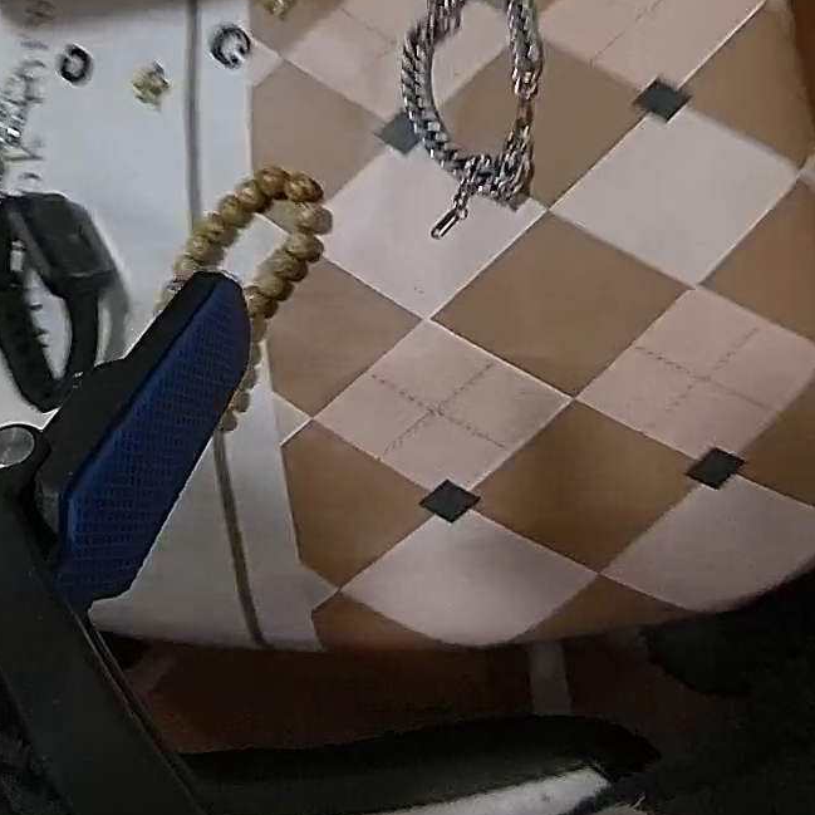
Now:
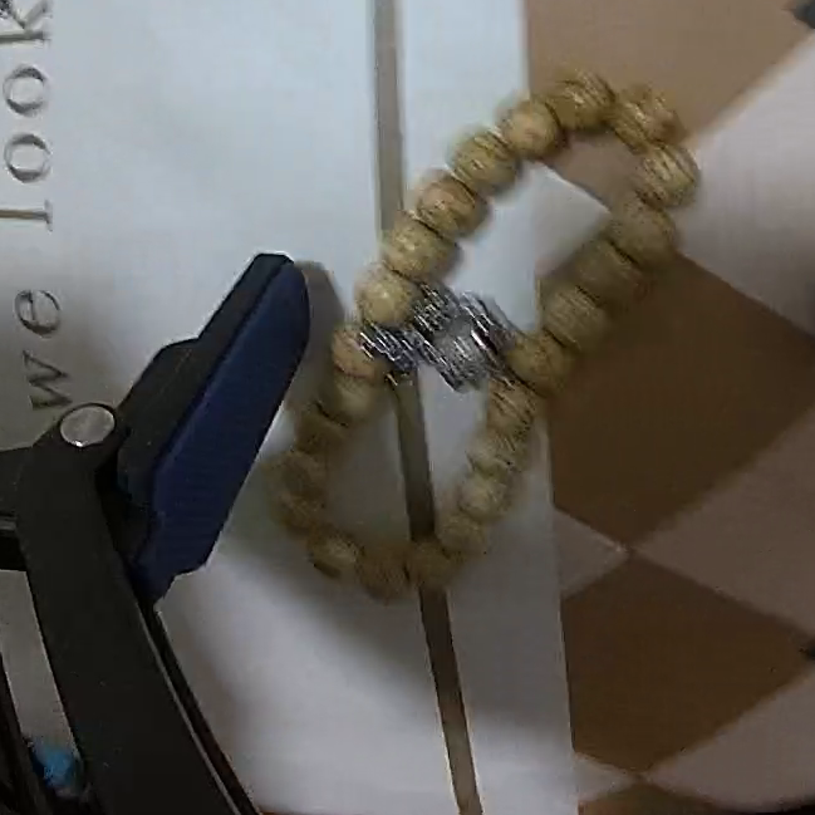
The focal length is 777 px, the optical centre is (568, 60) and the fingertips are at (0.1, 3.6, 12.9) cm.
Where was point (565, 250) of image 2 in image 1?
[269, 253]
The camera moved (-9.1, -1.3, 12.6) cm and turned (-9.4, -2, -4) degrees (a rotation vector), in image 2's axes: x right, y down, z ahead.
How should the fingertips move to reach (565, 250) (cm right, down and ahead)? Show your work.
In image 1: (269, 253)
Lens distortion: too large to triangulate
Depth: about 12.0 cm
Right of the camera = (x - centre x) * depth / focal length = (565 - 568) * 12.0 / 777 = 0.0 cm
Down from the camera = (y - centre y) * depth / focal length = (250 - 60) * 12.0 / 777 = 2.9 cm
From the fingertips = (right, down, depth) - fingertips = (0.0, 2.9, 12.0) - (0.1, 3.6, 12.9) = (-0.1, -0.7, -0.9) cm
Is that point where the fingertips would close? yes
